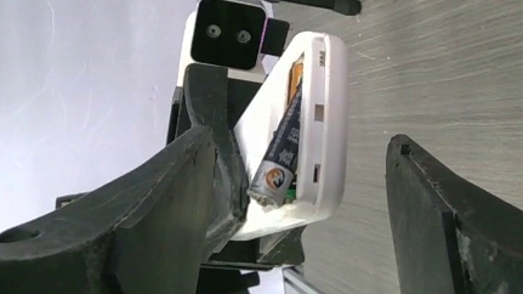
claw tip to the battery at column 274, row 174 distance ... 12 millimeters
